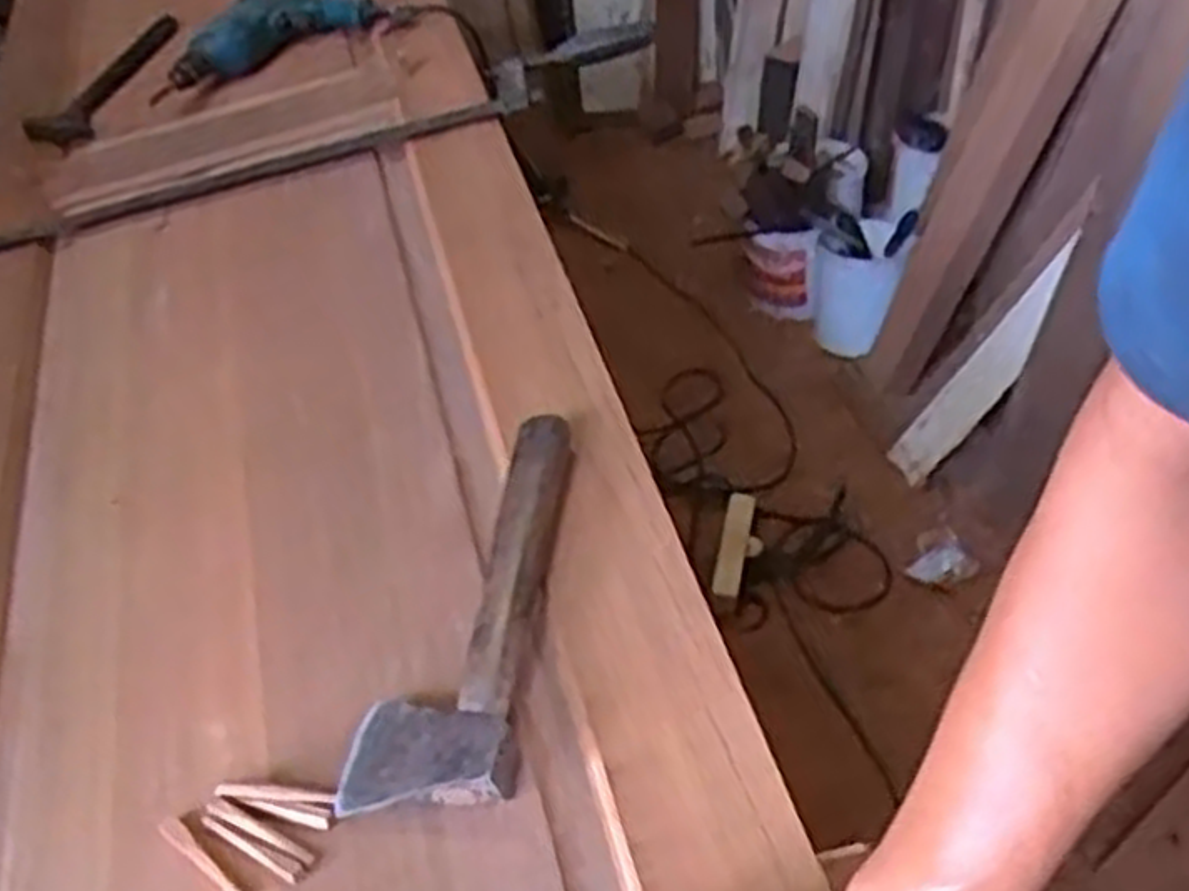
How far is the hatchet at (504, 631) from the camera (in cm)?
79.6
